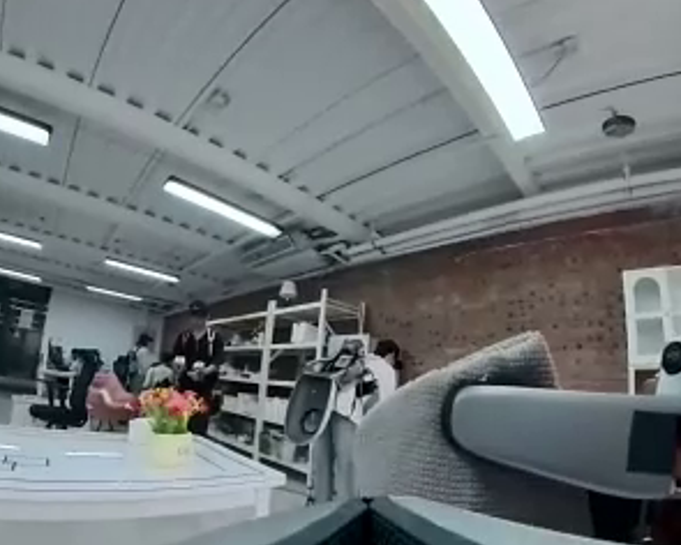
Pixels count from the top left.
### Quick one: point x=677, y=211 nearer the lens than point x=75, y=405? Reply YES or NO.
YES

### Is point x=527, y=292 farther from the camera than point x=485, y=239, or is it the other way around? Tell me briefly.
Of the two, point x=527, y=292 and point x=485, y=239, the farther is point x=485, y=239.

### i need the depth for point x=509, y=497
[cm] Tell me briefly.
The range from the camera to point x=509, y=497 is 11 centimetres.

### Quick check: how far is point x=527, y=292 from point x=659, y=423? [cm] Tell me briefly.
Point x=527, y=292 and point x=659, y=423 are 319 centimetres apart.

### What's the camera's distance to point x=659, y=423? [cm] Tell me briefly.
Point x=659, y=423 lies at roughly 8 centimetres from the camera.

### Along the viewing direction, how far away is point x=305, y=299? [cm] Tell me briefly.
The estimated depth of point x=305, y=299 from the camera is 504 centimetres.

